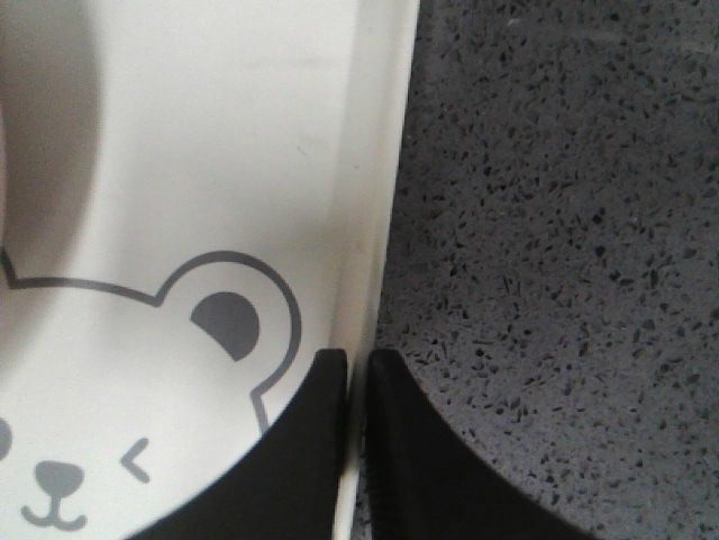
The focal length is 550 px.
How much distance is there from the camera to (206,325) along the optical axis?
0.145 meters

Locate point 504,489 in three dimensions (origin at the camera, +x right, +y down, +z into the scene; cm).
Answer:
(1.8, 2.9, 6.9)

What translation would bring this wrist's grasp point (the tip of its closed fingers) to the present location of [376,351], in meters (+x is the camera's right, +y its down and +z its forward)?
(0.004, -0.009, -0.005)

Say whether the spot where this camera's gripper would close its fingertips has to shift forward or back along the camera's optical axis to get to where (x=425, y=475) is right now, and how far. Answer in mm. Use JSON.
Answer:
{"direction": "back", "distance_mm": 48}

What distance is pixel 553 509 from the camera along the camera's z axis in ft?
0.478

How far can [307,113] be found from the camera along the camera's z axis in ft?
0.474

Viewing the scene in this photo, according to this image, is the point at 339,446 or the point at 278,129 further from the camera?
the point at 278,129

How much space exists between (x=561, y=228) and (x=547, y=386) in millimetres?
41

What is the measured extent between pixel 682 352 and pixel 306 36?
0.417ft

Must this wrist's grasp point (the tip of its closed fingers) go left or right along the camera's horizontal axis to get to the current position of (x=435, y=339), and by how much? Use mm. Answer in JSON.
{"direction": "right", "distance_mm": 20}

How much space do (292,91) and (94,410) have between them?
97mm

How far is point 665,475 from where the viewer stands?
0.145m

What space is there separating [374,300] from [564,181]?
59 mm

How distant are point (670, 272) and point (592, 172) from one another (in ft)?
0.107

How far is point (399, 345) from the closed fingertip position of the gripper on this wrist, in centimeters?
2.8

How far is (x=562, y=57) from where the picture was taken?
0.146 metres

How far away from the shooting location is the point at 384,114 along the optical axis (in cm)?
14.4

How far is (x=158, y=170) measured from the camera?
145mm

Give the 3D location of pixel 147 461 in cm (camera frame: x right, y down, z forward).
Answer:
(-5.5, 5.5, 14.6)

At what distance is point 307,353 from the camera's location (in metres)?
0.145

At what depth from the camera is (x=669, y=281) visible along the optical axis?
146 mm

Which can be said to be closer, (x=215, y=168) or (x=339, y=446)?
(x=339, y=446)

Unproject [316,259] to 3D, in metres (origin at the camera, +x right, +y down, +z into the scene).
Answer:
(-0.011, 0.002, 0.145)

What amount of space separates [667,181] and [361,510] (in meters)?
0.116
